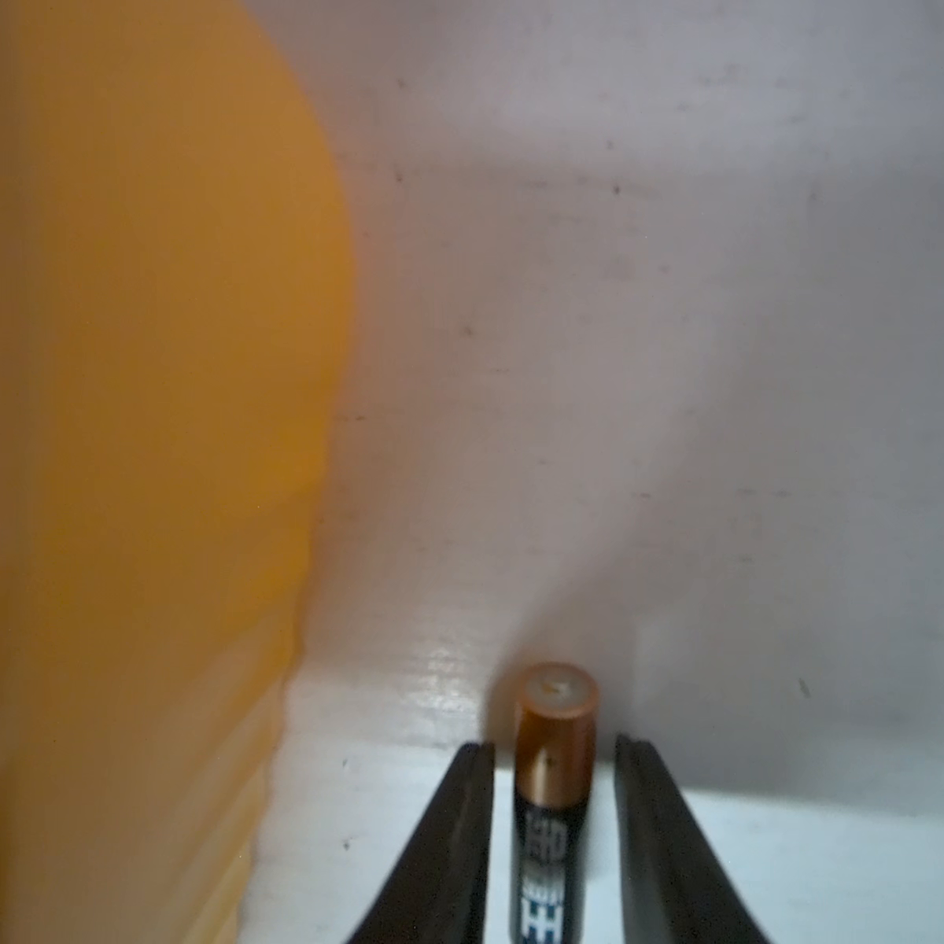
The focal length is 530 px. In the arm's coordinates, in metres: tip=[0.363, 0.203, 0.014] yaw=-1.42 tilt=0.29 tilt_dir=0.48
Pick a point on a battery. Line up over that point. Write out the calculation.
Battery: at (552, 785)
Where the gripper would land: (548, 770)
Offset right in the picture ≈ 0.002 m
Offset up in the picture ≈ 0.006 m (measured parallel to the ground, though from here the point appears below the landing spot)
Picture right, in the arm's axes = (cos(yaw), sin(yaw)) = (cos(-1.42), sin(-1.42)) = (0.150, -0.989)
Picture up, in the arm's axes = (-sin(yaw), cos(yaw)) = (0.989, 0.150)
Move = offset right × picture right + offset up × picture up = 0.002 × (0.150, -0.989) + 0.006 × (0.989, 0.150) = (0.006, -0.001) m
Goal = tip + move = (0.363, 0.203) + (0.006, -0.001) = (0.369, 0.202) m
Length of the move = √(0.006² + (-0.001)²) = 0.006 m
Lined up already (within 0.02 m)? 0.006 < 0.02, so yes
